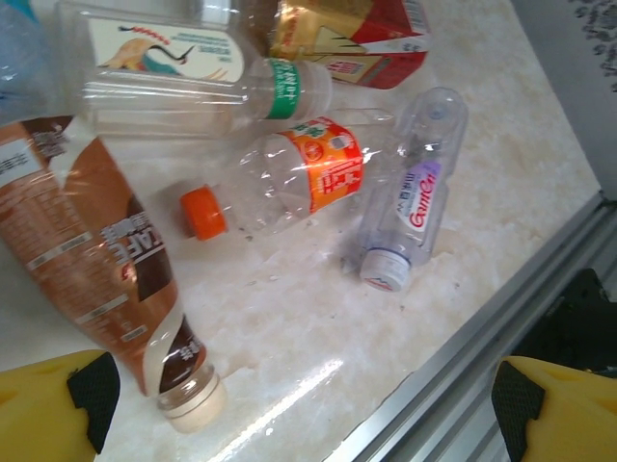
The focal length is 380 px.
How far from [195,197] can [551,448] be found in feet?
0.627

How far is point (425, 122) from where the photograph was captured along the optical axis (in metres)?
0.313

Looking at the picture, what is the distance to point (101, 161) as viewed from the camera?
0.571 ft

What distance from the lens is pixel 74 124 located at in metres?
0.169

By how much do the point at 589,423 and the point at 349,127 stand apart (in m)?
0.210

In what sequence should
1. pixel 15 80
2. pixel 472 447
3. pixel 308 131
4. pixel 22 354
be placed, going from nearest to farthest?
pixel 15 80 < pixel 22 354 < pixel 308 131 < pixel 472 447

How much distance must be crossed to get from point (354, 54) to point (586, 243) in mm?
417

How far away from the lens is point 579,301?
16.61 inches

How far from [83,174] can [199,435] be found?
154 millimetres

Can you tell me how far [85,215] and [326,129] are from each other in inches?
5.79

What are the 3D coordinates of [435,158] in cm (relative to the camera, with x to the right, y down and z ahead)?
(10.2, -5.8, 28.9)

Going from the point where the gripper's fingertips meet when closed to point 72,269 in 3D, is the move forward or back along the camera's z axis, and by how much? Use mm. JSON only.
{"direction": "forward", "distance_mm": 63}

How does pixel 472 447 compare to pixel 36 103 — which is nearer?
pixel 36 103

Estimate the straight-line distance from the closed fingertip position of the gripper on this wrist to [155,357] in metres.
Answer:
0.113

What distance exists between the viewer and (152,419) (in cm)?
20.5

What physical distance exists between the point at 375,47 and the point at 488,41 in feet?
0.936

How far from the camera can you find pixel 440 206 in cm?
28.2

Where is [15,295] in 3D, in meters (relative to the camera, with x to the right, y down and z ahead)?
(-0.144, 0.031, 0.189)

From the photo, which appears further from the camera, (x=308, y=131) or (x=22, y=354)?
(x=308, y=131)

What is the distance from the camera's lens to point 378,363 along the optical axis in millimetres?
285

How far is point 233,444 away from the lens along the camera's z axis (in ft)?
0.729

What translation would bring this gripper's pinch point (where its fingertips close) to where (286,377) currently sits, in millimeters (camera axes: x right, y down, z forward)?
(-11, 60, 154)

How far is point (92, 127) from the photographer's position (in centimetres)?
18.2

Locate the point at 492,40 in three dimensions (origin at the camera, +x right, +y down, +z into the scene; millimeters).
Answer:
(244, -248, 482)

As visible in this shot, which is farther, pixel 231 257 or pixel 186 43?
pixel 231 257

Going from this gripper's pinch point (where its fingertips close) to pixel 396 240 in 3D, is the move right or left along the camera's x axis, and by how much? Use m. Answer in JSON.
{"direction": "right", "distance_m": 0.064}

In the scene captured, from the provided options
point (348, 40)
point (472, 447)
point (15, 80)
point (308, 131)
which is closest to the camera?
point (15, 80)
